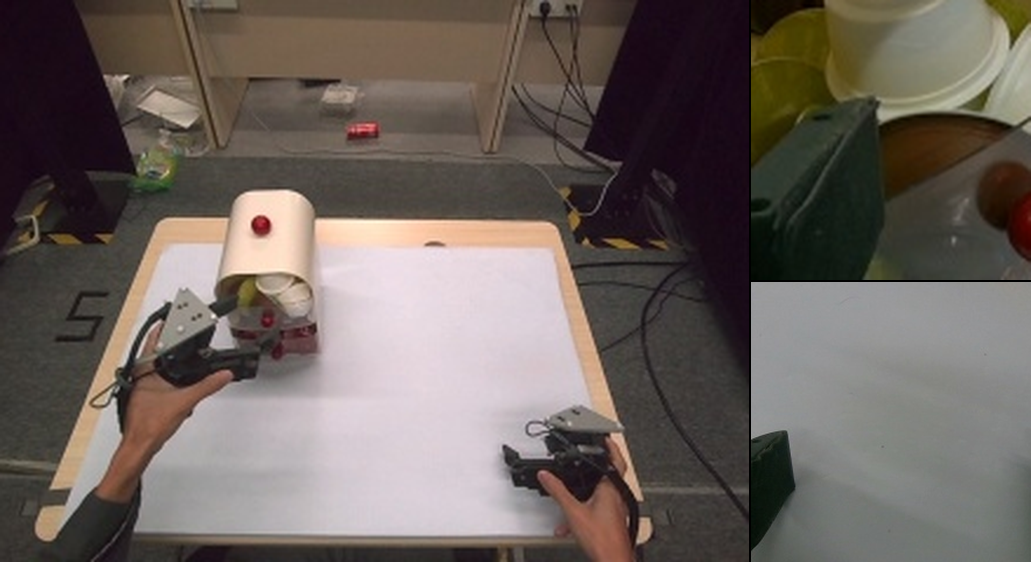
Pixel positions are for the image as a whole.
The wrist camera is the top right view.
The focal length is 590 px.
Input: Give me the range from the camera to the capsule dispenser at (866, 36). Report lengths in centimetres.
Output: 14.9 centimetres
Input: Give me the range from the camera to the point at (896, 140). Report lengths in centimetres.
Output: 14.9 centimetres
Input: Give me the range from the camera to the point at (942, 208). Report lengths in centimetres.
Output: 13.8 centimetres
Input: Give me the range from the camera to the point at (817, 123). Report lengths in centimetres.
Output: 9.2 centimetres
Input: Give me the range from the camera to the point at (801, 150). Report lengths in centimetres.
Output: 8.4 centimetres
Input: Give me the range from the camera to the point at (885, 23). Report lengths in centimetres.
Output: 14.5 centimetres
